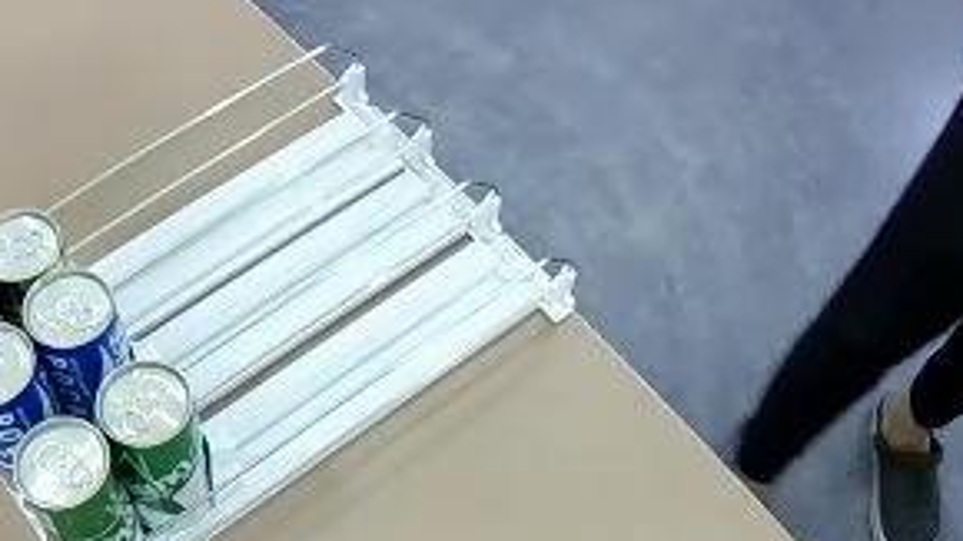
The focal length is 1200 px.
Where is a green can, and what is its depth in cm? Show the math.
Position in the image: (68, 482)
Endpoints: (40, 518), (117, 479)
Span in the image = √((117 - 40)² + (518 - 479)²) = 86 px
Real span ≈ 4.5 cm
Distance = focal length · real span / span in the image = 1200 · 4.5 / 86 = 62.8 cm
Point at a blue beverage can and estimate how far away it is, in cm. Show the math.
Position in the image: (68, 310)
Endpoints: (42, 359), (121, 326)
Span in the image = √((121 - 42)² + (359 - 326)²) = 86 px
Real span ≈ 4.8 cm
Distance = focal length · real span / span in the image = 1200 · 4.8 / 86 = 67.0 cm
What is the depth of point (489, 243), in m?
0.818
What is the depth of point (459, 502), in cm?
74.8
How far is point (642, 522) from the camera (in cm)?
74.1
